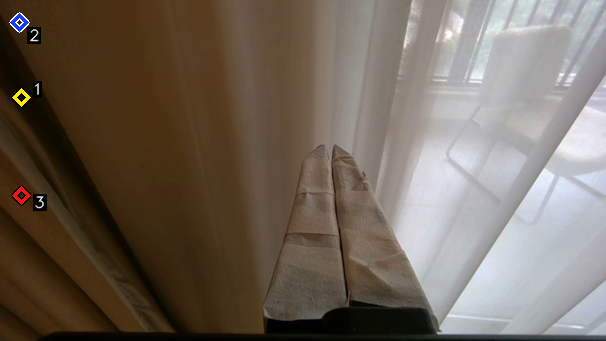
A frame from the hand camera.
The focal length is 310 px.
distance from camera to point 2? Its depth is about 33.4cm.
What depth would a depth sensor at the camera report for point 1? Around 37.4cm.
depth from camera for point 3 Approximately 40.4cm.
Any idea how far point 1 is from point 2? Straight line: 8.9cm.
